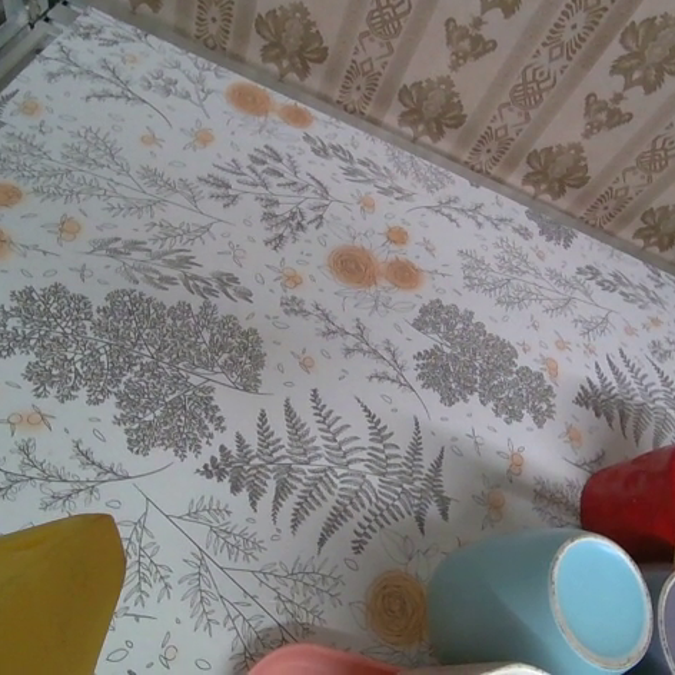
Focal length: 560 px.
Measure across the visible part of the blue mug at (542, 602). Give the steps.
True size ≈ 11.7 cm
Endpoints: (429, 602), (649, 602)
Apparent size = 649 − 429 = 220 px
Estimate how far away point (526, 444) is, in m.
0.409
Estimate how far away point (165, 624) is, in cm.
27.3
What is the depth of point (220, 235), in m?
0.397
